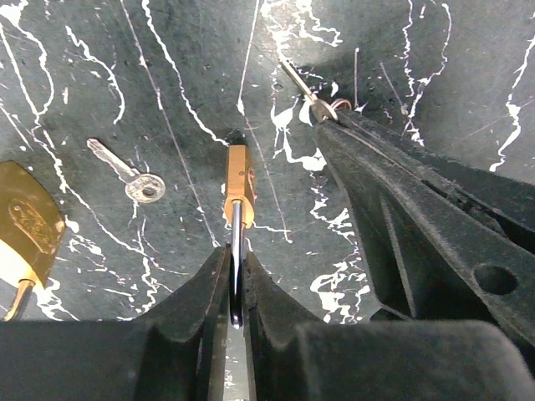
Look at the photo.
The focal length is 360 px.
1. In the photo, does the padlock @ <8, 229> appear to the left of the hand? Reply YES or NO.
YES
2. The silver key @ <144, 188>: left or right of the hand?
left
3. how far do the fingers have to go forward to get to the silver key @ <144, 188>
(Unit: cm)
~3.8 centimeters
